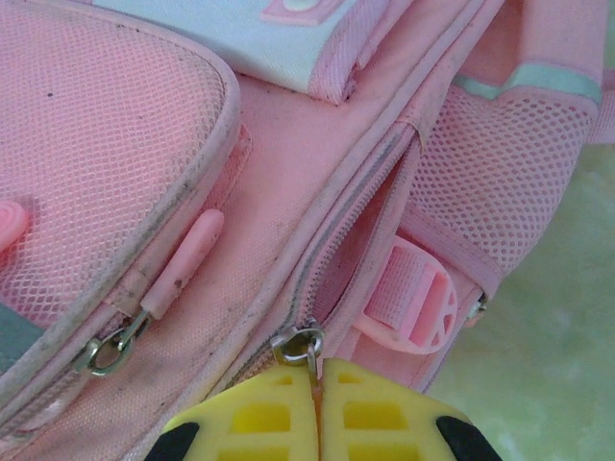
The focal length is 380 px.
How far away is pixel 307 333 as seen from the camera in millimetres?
90

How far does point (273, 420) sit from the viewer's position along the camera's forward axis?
69 mm

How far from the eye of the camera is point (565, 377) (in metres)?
0.17

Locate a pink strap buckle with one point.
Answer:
[413,307]

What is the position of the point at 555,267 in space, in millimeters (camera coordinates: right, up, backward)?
(123, -18, -186)

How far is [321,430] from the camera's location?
61mm

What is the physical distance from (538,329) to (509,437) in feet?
0.17

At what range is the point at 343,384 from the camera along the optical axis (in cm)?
7.6

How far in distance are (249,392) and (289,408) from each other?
0.01m

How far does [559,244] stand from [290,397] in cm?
17.7

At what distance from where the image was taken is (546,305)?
0.594 feet

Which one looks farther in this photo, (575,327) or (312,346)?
(575,327)

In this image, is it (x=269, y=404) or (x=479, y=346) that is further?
(x=479, y=346)

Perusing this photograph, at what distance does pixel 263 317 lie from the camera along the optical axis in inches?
3.71

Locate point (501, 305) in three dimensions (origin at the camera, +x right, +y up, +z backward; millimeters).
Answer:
(95, -37, -185)

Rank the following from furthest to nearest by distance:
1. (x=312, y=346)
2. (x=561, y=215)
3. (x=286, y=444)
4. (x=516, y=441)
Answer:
(x=561, y=215) > (x=516, y=441) > (x=312, y=346) > (x=286, y=444)

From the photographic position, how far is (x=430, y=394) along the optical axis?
0.18m

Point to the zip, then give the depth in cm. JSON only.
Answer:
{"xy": [300, 343], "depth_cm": 9.0}
